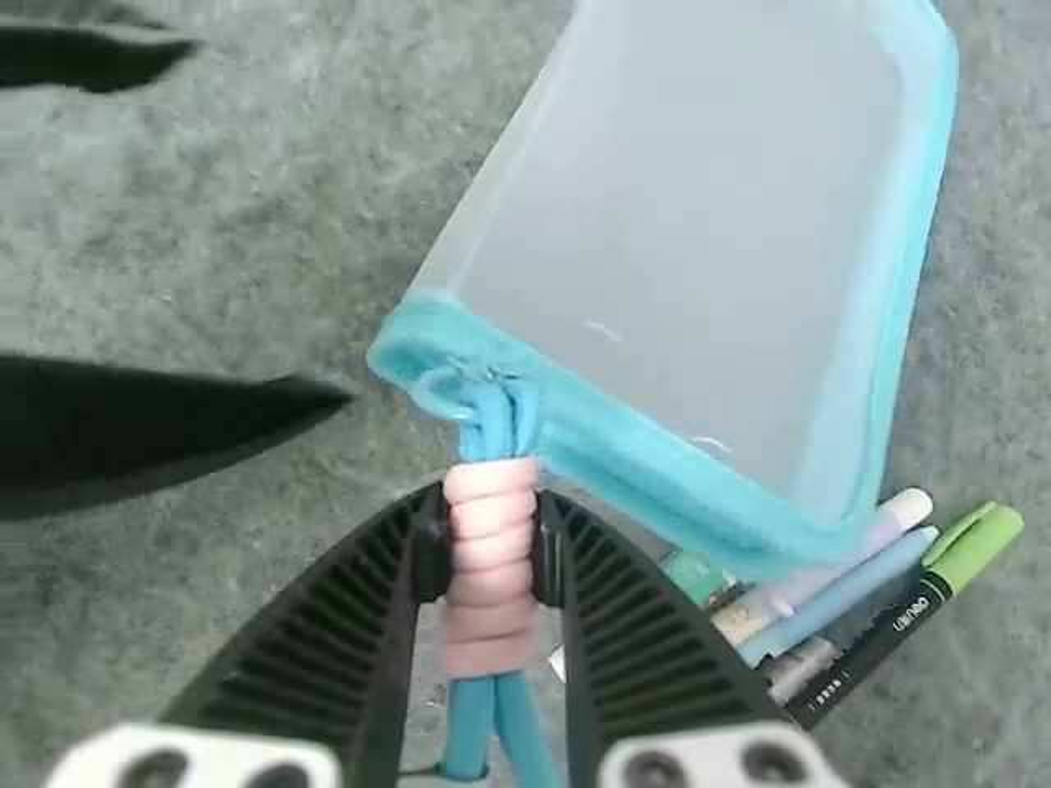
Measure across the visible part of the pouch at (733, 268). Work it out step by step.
Physical span ≈ 16.9 cm
Opposite edges: (453, 212), (912, 305)
Span in the image = sqrt((912 - 453)^2 + (305 - 212)^2) = 468 px
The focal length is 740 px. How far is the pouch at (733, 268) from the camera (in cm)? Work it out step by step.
Distance from the camera = focal length * physical span / span in the image = 740 * 16.9 / 468 = 26.7 cm
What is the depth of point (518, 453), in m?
0.132
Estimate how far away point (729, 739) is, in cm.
7.5
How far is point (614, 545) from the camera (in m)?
0.116
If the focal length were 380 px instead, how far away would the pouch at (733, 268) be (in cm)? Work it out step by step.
Distance from the camera = focal length * physical span / span in the image = 380 * 16.9 / 468 = 13.7 cm
